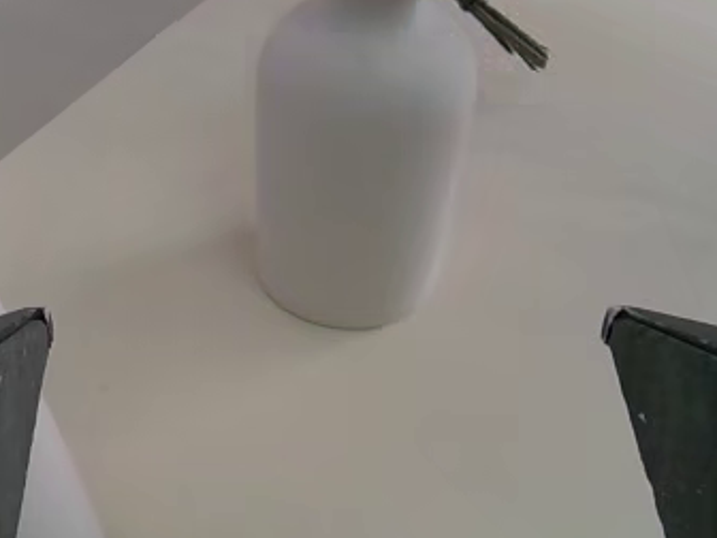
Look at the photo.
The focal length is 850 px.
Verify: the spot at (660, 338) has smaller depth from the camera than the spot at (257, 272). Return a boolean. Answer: True
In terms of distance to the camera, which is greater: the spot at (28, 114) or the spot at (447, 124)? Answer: spot at (28, 114)
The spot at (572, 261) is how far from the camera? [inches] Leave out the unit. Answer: 14.6
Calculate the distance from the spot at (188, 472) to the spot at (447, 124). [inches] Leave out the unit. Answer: 5.8
